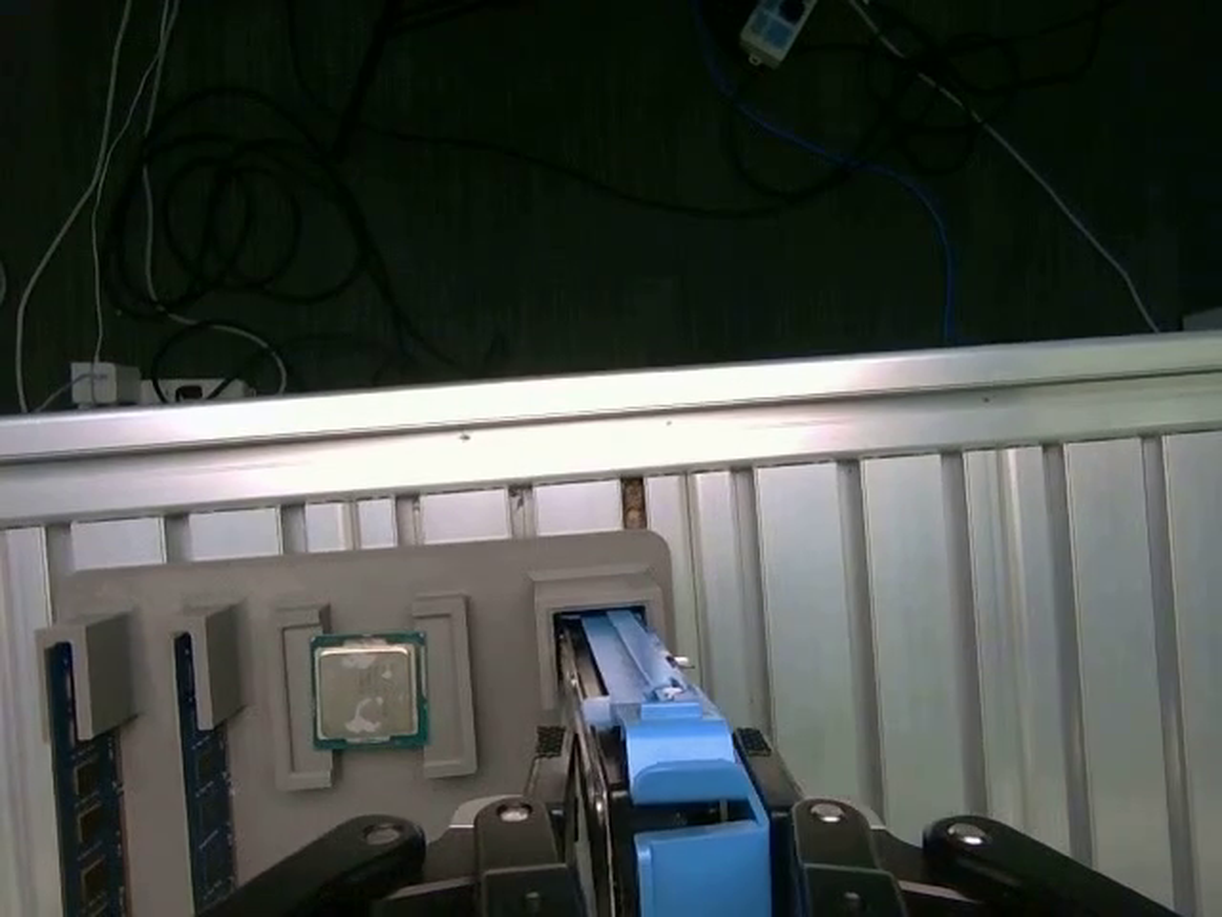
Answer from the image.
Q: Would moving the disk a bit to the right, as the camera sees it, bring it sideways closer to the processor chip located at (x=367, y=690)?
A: No.
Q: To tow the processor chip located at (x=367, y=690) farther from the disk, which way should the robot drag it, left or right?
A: Left.
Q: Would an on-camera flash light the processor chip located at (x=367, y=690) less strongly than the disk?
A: Yes.
